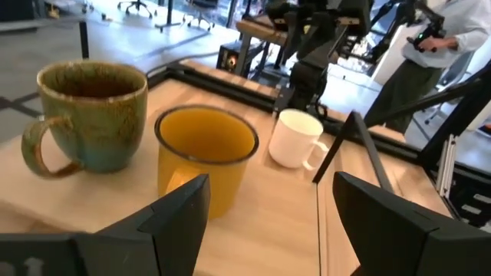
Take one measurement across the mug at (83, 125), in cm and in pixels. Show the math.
True span ~ 12.9 cm
Opposite edges: (79, 169), (91, 60)
Span in the image = sqrt((91 - 79)**2 + (169 - 60)**2) = 110 px
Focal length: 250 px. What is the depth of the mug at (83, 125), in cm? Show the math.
Depth = focal length * true span / span in the image = 250 * 12.9 / 110 = 29.3 cm
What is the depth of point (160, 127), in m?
0.263
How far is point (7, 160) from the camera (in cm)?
28.5
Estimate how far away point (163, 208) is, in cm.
7.2
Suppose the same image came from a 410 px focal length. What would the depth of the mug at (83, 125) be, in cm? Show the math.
Depth = focal length * true span / span in the image = 410 * 12.9 / 110 = 48.1 cm
